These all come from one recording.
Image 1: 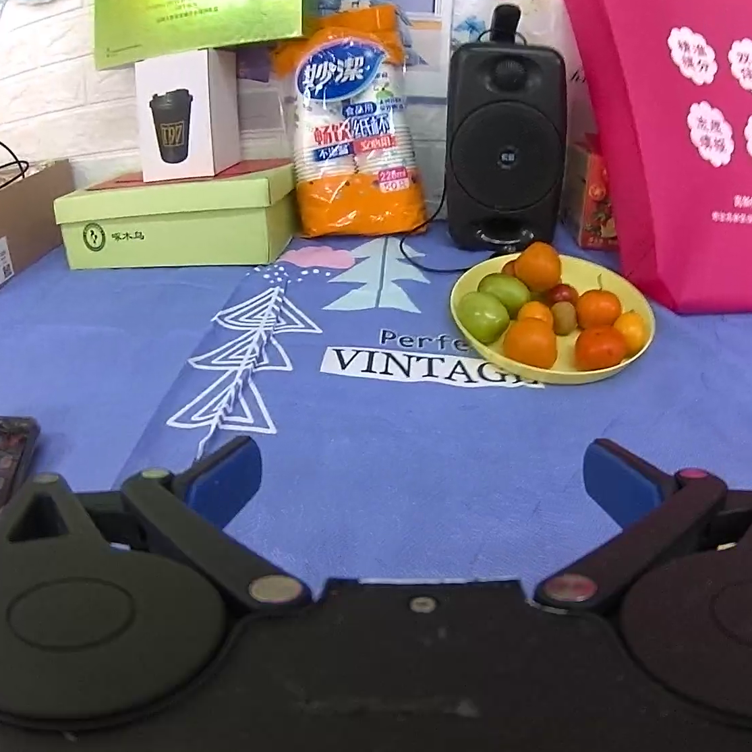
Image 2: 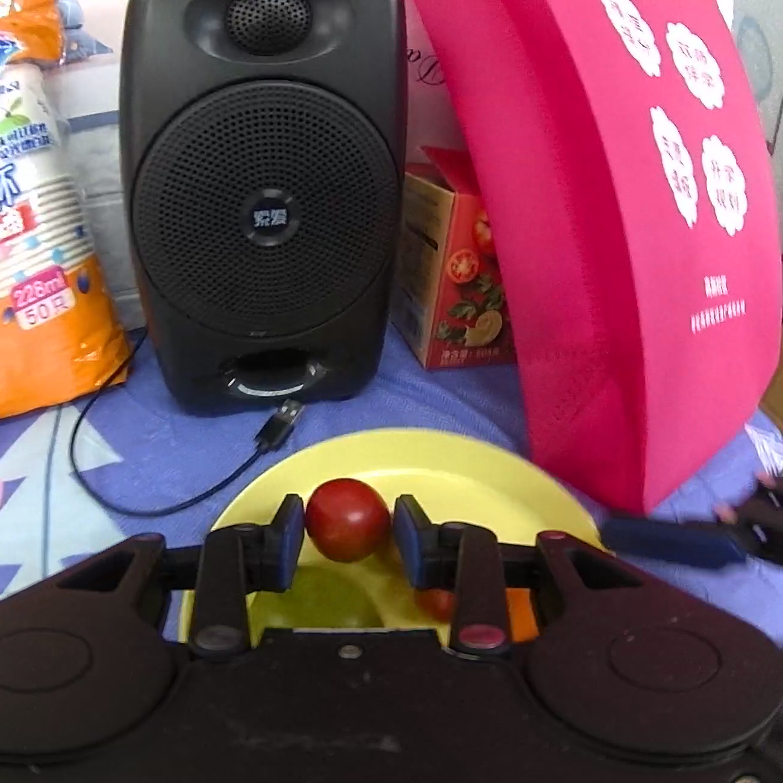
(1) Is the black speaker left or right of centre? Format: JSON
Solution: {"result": "left"}
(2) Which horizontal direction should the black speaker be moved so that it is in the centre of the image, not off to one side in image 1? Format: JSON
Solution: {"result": "left"}
